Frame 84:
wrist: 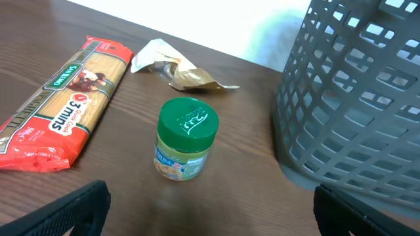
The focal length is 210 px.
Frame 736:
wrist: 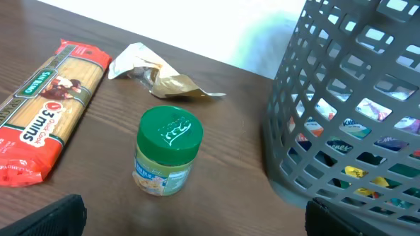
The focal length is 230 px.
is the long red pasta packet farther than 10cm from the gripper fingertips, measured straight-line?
Yes.
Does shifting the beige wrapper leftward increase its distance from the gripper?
Yes.
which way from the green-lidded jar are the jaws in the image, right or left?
right
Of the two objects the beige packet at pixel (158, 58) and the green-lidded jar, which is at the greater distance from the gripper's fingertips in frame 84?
beige packet
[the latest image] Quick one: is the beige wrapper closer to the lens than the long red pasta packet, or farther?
farther
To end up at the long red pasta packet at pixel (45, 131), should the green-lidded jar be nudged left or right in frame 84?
left
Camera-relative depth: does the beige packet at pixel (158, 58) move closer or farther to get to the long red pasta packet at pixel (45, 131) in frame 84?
closer
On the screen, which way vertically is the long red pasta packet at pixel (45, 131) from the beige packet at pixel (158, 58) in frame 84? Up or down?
down
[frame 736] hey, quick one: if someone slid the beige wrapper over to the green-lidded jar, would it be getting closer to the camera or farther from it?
closer
